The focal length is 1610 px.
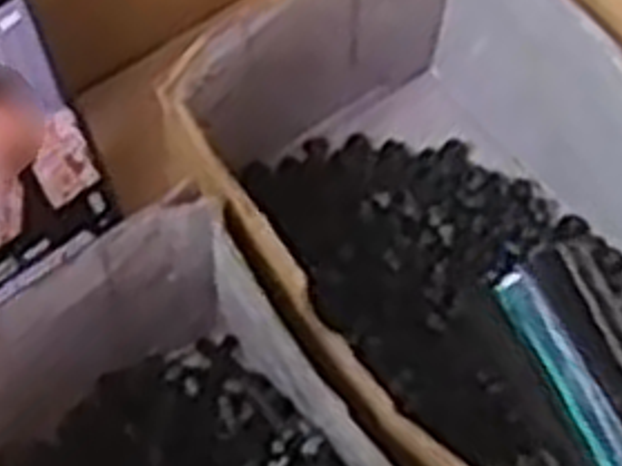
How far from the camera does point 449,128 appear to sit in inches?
26.30

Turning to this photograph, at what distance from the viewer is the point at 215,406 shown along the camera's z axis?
589 millimetres

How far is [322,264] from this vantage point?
0.607 metres

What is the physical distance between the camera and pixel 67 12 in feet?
2.009

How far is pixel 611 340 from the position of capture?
36.3 centimetres

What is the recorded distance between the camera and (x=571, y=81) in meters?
0.606

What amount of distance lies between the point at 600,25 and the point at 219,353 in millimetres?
182

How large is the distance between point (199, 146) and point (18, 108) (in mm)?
72

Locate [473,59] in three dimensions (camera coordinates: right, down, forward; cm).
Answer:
(6.5, -6.9, 65.6)

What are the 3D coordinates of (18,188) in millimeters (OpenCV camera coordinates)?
(-106, -16, 581)

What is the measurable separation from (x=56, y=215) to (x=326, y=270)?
0.339 feet

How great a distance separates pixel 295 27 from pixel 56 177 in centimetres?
10.3

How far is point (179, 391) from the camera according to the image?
23.30 inches

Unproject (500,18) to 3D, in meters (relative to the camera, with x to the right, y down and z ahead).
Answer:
(0.071, -0.081, 0.621)

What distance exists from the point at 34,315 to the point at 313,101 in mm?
172

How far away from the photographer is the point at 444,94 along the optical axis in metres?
0.673

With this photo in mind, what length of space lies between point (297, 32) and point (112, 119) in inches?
3.96

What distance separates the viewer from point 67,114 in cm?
58.3
